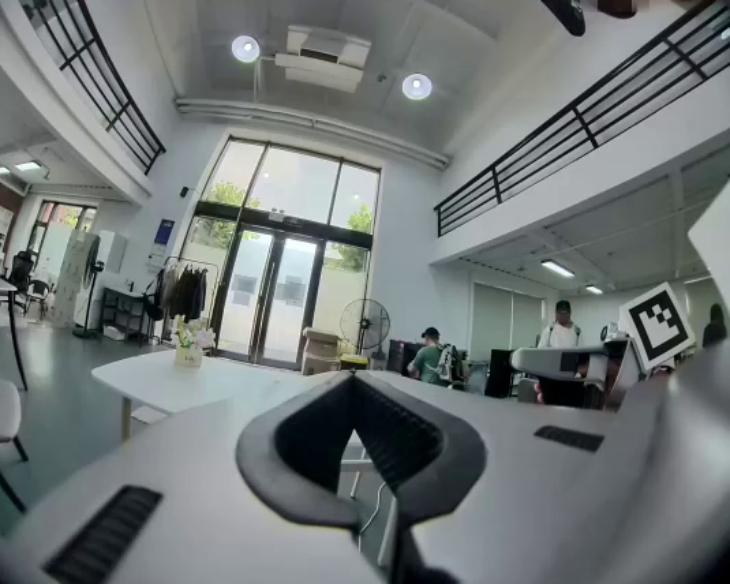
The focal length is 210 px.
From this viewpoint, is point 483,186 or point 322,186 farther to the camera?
point 322,186

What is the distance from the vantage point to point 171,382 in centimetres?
50.7

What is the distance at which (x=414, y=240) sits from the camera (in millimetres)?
3926

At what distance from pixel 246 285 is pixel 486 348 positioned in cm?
508.6

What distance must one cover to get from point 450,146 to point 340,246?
330.2cm

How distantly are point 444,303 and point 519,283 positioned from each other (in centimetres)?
265.3

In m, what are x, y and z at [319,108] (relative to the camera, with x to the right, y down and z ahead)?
(-0.908, -3.881, 3.331)

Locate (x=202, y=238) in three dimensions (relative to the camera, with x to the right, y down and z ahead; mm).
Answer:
(-2935, -930, 3022)

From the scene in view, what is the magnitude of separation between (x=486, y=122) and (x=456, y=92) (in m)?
0.948

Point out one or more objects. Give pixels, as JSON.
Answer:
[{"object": "table", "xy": [165, 373]}]

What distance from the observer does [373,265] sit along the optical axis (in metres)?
3.663

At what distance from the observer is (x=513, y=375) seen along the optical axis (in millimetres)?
3964

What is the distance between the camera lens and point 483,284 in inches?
173.14

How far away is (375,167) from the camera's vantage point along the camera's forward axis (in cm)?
416.2

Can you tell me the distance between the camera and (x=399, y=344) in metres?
3.069

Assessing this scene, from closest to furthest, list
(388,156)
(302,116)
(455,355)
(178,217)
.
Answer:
(455,355) → (178,217) → (302,116) → (388,156)

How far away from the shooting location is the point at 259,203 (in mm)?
3397
